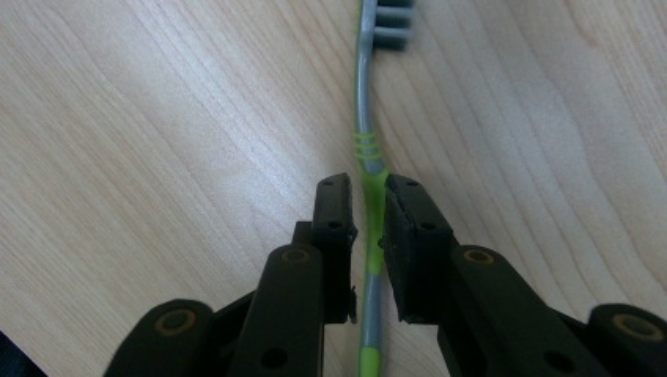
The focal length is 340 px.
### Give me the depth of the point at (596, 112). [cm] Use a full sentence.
The distance between the lens and the point at (596, 112) is 11.7 cm.

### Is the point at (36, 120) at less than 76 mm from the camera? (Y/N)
N.

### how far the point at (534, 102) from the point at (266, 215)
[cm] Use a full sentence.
As the crow flies, the point at (534, 102) to the point at (266, 215) is 10.3 cm.

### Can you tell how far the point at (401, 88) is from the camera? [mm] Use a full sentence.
The distance from the camera to the point at (401, 88) is 117 mm.

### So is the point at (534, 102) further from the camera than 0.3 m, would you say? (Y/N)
N.

